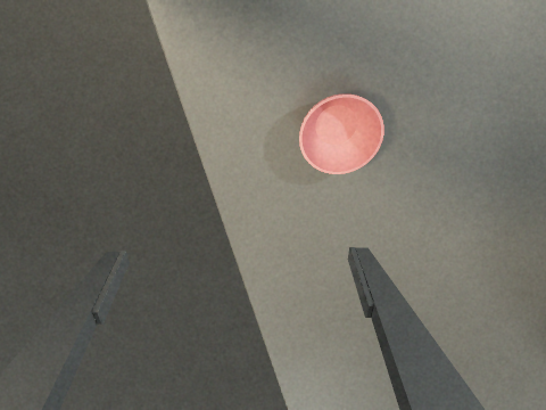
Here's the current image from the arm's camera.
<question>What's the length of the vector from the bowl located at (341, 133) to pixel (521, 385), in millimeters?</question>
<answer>Straight line: 726 millimeters.</answer>
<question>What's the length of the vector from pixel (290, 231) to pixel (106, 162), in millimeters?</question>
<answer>Straight line: 1205 millimeters.</answer>
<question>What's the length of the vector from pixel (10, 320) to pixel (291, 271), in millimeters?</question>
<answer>Straight line: 2073 millimeters.</answer>
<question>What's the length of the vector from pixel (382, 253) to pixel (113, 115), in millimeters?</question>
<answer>Straight line: 1196 millimeters.</answer>
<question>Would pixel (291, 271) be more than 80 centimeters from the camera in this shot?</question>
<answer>Nope.</answer>
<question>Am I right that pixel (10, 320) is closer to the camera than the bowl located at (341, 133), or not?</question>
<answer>Nope.</answer>
